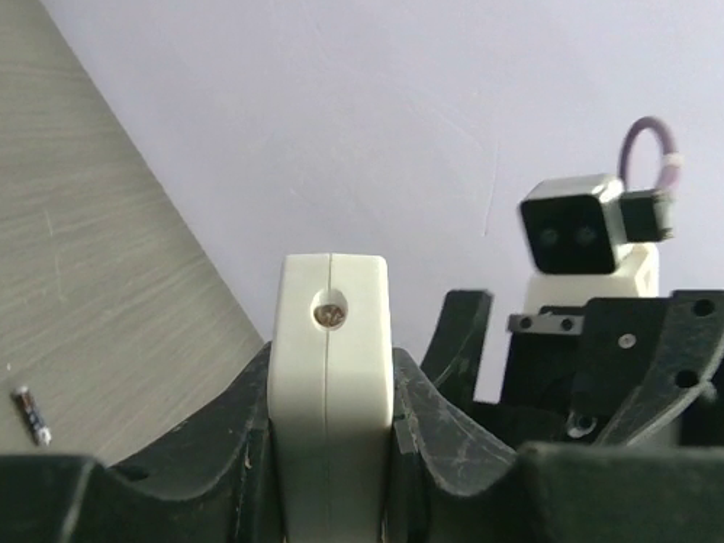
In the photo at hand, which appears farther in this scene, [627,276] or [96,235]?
[96,235]

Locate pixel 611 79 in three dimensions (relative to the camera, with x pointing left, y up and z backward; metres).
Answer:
(-0.279, 0.216, -0.712)

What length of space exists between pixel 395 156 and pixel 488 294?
480 millimetres

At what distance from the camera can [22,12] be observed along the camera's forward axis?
0.702m

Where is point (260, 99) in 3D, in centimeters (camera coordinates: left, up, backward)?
(12.4, 20.9, -76.2)

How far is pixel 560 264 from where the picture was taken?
30.0 cm

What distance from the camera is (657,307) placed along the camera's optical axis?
0.255 meters

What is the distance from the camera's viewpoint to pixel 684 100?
0.708 metres

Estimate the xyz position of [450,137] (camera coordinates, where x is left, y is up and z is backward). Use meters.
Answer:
(-0.104, 0.158, -0.747)

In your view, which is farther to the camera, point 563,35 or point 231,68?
point 231,68

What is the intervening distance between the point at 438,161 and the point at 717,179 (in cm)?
31.5

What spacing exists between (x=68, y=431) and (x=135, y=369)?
0.107 metres

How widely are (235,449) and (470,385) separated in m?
0.208

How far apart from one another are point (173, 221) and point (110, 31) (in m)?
0.250

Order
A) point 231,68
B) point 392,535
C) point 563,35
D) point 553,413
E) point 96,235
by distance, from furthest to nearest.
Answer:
point 231,68
point 563,35
point 96,235
point 553,413
point 392,535

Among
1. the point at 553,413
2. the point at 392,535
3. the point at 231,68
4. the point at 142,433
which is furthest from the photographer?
the point at 231,68

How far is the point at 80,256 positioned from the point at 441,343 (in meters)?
0.409

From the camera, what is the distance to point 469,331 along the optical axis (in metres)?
0.287

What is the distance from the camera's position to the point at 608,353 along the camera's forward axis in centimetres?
26.0

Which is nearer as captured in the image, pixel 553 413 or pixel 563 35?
pixel 553 413

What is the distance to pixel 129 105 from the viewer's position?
0.782 metres

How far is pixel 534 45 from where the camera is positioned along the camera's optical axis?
71.4 cm

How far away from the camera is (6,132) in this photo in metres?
0.566
